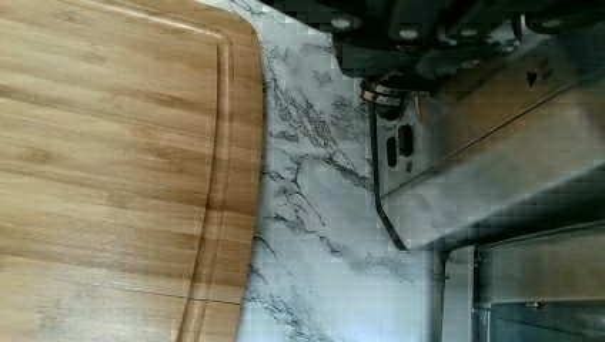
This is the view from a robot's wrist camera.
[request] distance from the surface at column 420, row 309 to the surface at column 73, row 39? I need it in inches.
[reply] 9.6
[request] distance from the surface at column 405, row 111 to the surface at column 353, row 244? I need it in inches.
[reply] 3.4
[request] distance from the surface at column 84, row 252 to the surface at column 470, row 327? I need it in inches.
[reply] 7.1
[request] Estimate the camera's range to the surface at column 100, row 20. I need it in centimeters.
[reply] 24.3
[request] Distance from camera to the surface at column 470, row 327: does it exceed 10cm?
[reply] Yep
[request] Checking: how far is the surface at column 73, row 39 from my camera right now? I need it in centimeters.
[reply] 23.6
